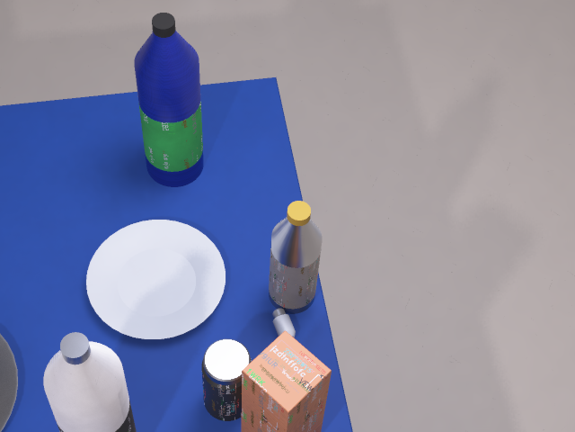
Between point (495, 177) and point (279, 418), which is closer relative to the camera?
point (279, 418)

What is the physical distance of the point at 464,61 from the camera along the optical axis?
2.692 m

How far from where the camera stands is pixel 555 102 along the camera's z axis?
262.8 centimetres

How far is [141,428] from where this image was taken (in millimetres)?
1370

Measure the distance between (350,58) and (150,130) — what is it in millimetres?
1280

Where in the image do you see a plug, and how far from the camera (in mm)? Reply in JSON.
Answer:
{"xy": [283, 322], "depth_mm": 1439}

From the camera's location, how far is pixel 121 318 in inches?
56.94

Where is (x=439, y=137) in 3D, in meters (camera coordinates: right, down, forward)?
(0.372, -0.192, 2.551)

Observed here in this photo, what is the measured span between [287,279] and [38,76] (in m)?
1.427

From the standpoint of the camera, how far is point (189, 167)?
1558mm

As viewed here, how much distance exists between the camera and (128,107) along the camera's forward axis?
1.669 meters

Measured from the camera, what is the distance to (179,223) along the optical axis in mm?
1530

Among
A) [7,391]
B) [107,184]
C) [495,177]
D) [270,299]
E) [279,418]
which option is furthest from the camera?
[495,177]

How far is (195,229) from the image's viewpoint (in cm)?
152.6

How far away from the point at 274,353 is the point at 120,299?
34.2cm

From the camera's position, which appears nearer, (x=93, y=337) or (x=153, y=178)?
(x=93, y=337)

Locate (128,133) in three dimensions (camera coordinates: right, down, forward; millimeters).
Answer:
(-251, -129, 1640)
